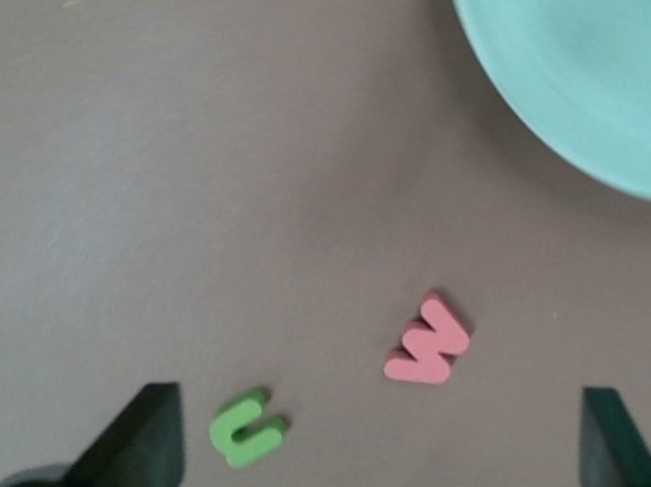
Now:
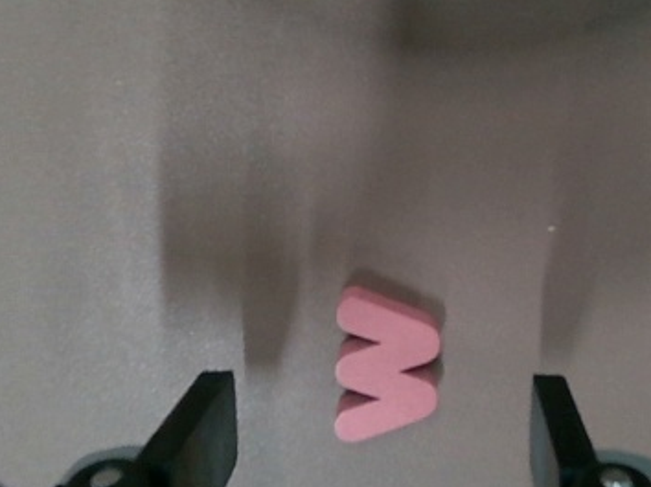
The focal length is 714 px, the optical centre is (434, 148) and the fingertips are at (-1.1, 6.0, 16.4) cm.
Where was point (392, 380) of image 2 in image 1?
[430, 354]
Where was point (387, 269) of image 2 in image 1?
[459, 294]
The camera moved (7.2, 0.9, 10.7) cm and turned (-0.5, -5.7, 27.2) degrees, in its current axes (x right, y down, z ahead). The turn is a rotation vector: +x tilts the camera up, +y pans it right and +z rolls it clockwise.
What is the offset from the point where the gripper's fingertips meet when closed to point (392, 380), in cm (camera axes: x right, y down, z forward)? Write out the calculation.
Same point in image 1: (430, 354)
Lens distortion: small
Corrected for the turn = (430, 354) rotated by (0.5, 5.7, -27.2) degrees = (593, 312)
Parallax in x = 593 − 392 = 201 px
Pixels from centre = 593 − 434 = 159 px
Depth = (focal length × move right − pixels from centre × move ahead) / parallax = (714 × 7.2 − 159 × 10.7) / 201 = (5140.8 − 1701.3) / 201 = 3439.5 / 201 = 17.1 cm
Right of the camera = (x − centre x) × depth / focal length = (392 − 434) × 17.1 / 714 = -1.0 cm
Down from the camera = (y − centre y) × depth / focal length = (380 − 148) × 17.1 / 714 = 5.6 cm
Offset = (right, down, depth) − fingertips = (-1.0, 5.6, 17.1) − (-1.1, 6.0, 16.4) = (0.1, -0.4, 0.7) cm
Between the fingers? maybe
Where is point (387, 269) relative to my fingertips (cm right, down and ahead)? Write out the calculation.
Same point in image 1: (459, 294)
Lens distortion: small
Corrected for the turn = (459, 294) rotated by (0.5, 5.7, -27.2) degrees = (591, 245)
Parallax in x = 591 − 387 = 204 px
Pixels from centre = 591 − 434 = 157 px
Depth = (focal length × move right − pixels from centre × move ahead) / parallax = (714 × 7.2 − 157 × 10.7) / 204 = (5140.8 − 1679.9) / 204 = 3460.9 / 204 = 17.0 cm
Right of the camera = (x − centre x) × depth / focal length = (387 − 434) × 17.0 / 714 = -1.1 cm
Down from the camera = (y − centre y) × depth / focal length = (269 − 148) × 17.0 / 714 = 2.9 cm
Offset = (right, down, depth) − fingertips = (-1.1, 2.9, 17.0) − (-1.1, 6.0, 16.4) = (0.0, -3.1, 0.6) cm
Between the fingers? no
